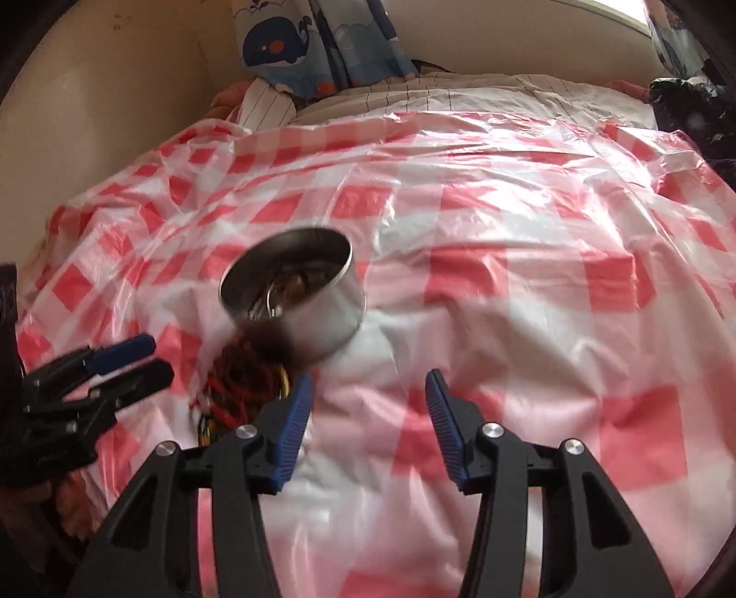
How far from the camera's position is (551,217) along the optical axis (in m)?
0.198

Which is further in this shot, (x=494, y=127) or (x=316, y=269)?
(x=494, y=127)

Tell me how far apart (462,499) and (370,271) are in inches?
6.95

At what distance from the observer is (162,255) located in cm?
33.0

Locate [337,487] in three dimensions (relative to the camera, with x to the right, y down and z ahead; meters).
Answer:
(-0.017, 0.094, 0.127)

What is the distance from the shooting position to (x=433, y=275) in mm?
194

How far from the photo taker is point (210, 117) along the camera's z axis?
617 mm

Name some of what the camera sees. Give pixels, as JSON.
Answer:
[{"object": "wall", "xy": [92, 92]}]

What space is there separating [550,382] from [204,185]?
0.632 metres

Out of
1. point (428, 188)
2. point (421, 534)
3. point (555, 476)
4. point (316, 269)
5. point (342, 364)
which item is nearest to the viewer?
point (555, 476)

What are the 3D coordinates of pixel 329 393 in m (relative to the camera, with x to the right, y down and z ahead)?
(-0.024, 0.051, 0.165)

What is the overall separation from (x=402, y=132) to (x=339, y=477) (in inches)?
19.81

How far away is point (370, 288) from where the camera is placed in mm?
216

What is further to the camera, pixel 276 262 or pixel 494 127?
pixel 494 127

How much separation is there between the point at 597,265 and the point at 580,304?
0.130 feet

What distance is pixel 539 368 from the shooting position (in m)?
0.130

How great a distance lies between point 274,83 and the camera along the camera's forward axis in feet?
2.049

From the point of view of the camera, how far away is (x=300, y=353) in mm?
177
